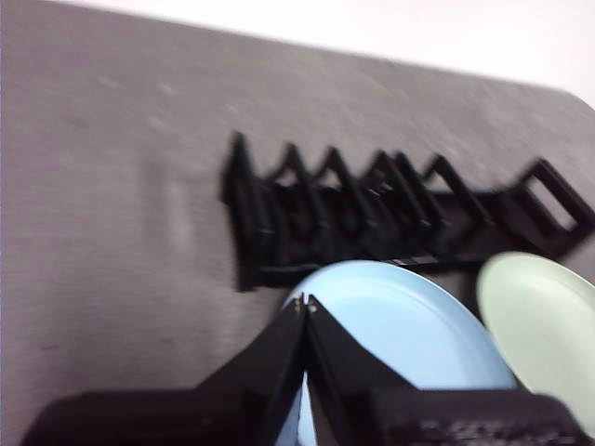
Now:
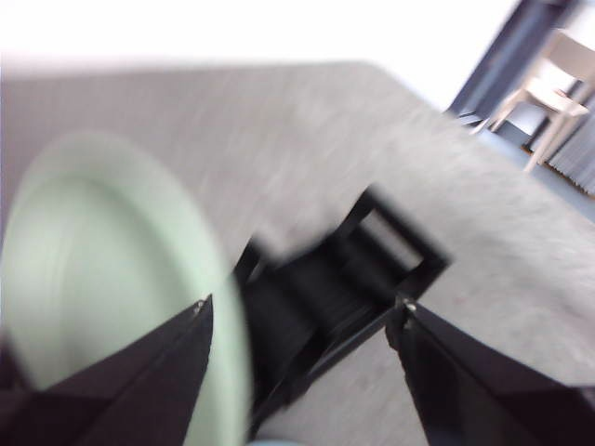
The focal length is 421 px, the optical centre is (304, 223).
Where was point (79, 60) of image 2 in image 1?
[324, 42]
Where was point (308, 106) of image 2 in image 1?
[493, 107]
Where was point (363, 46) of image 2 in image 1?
[558, 74]
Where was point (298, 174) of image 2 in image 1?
[474, 150]
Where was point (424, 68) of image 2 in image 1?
out of view
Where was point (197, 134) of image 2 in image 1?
[398, 103]
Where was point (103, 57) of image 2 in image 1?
[341, 42]
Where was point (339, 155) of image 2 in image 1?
[514, 148]
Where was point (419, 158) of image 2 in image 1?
out of view
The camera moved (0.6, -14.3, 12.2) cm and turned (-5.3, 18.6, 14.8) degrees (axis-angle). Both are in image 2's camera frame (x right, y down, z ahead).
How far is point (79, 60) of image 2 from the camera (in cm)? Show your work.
In image 1: (324, 42)
Lens distortion: small
With the camera's turn undone = (324, 42) rotated by (5.3, -18.6, -14.8) degrees = (124, 1)
Disparity in y = 1 - 60 = -59 px
Pixels from centre = 1 - 223 = -222 px
Depth = (focal length · move down - pixels from centre · move ahead) / disparity = (421 · (-14.3) - (-222) · 12.2) / (-59) = (-6020.3 - (-2708.4)) / (-59) = -3311.9 / (-59) = 56.1 cm
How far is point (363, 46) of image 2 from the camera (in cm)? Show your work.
In image 1: (558, 74)
Lens distortion: small
With the camera's turn undone = (558, 74) rotated by (5.3, -18.6, -14.8) degrees = (359, 9)
Disparity in y = 9 - 46 = -37 px
Pixels from centre = 9 - 223 = -214 px
Depth = (focal length · move down - pixels from centre · move ahead) / disparity = (421 · (-14.3) - (-214) · 12.2) / (-37) = (-6020.3 - (-2610.8)) / (-37) = -3409.5 / (-37) = 92.1 cm
